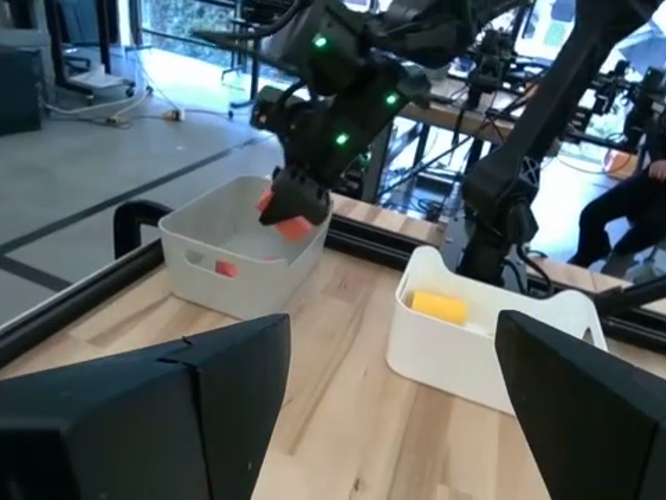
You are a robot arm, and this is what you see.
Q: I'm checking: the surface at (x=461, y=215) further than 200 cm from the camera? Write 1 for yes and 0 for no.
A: 0
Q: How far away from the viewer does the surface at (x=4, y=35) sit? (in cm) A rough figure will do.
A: 312 cm
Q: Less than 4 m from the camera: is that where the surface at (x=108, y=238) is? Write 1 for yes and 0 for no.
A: 1
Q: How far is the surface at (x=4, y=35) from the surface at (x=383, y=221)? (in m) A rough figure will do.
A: 3.60 m
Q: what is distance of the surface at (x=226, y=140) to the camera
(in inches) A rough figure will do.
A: 144 in
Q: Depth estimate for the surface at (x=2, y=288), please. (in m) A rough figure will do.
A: 1.74 m
